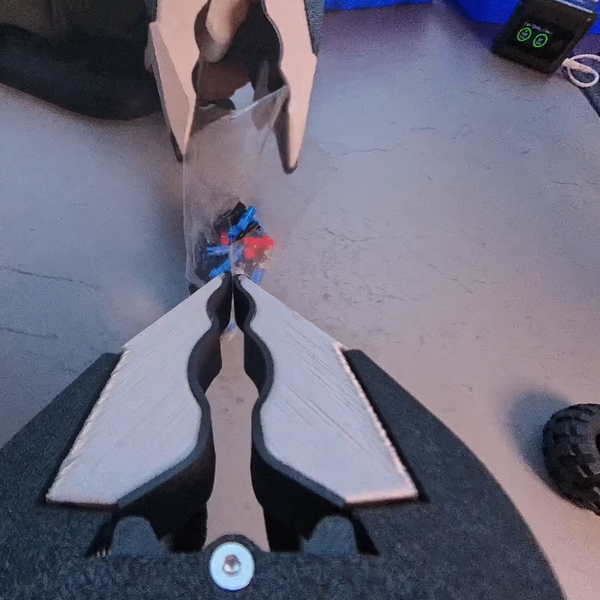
Q1. Range to the surface at (20,16)? Roughly is fine.
A1. In camera coordinates, the surface at (20,16) has a depth of 0.27 meters.

Q2. Does the surface at (564,28) fall at a range of less than 1 meter from the camera? Return a boolean.
A2. True

Q3. I'm trying to tell which is farther from the camera, the surface at (346,157) or the surface at (339,387).
A3. In terms of distance to the camera, between the surface at (346,157) and the surface at (339,387) the larger belongs to the surface at (346,157).

Q4. Compute the depth of the surface at (129,177) in camera coordinates. Roughly is fine.
A4. The depth of the surface at (129,177) is 0.26 meters.

Q5. Which is at less depth: the surface at (38,525) or the surface at (499,275)?
A5. For the surface at (38,525) versus the surface at (499,275), closer to the camera is the surface at (38,525).

Q6. Can you measure the surface at (129,177) to the surface at (346,157)? Roughly is fine.
A6. The vector from the surface at (129,177) to the surface at (346,157) has a length of 0.17 meters.

